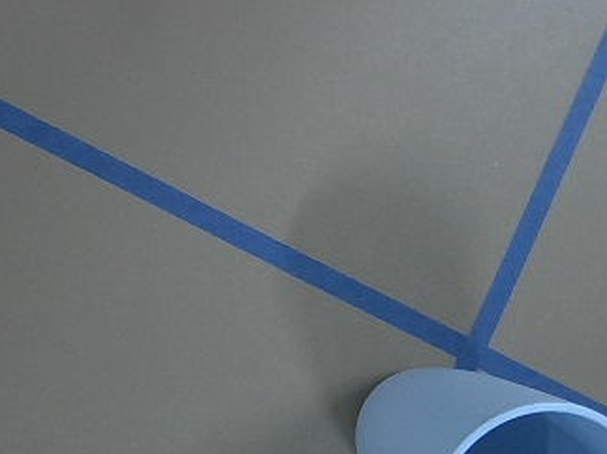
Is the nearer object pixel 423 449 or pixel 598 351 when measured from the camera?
pixel 423 449

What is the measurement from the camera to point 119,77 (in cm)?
34.0

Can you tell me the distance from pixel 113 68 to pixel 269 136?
0.069 metres

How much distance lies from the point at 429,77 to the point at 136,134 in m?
0.126

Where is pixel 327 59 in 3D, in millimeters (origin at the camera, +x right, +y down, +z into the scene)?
(10, -70, 362)

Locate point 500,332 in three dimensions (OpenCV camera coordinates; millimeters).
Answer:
(84, 45, 388)

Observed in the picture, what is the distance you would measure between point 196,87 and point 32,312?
0.111 meters

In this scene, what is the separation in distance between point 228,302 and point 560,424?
13.1 cm

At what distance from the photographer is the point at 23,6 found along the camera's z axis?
0.329 metres

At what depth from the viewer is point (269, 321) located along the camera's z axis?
0.362m

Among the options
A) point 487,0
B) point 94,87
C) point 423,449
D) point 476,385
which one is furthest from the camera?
point 487,0

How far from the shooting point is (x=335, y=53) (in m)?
0.362

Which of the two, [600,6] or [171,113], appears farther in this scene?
[600,6]

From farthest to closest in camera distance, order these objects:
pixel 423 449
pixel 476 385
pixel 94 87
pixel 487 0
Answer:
pixel 487 0 > pixel 94 87 > pixel 476 385 > pixel 423 449

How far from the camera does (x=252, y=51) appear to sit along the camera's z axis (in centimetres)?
35.3

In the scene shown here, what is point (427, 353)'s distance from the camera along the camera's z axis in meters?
0.380

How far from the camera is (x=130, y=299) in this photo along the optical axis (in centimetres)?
34.7

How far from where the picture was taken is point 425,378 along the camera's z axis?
1.137 ft

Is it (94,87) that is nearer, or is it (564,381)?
(94,87)

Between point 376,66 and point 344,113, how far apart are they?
2.4cm

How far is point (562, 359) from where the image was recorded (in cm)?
39.7

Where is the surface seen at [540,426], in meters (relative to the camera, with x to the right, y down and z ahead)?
(0.088, 0.075, 0.343)

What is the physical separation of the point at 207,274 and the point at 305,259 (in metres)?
0.041
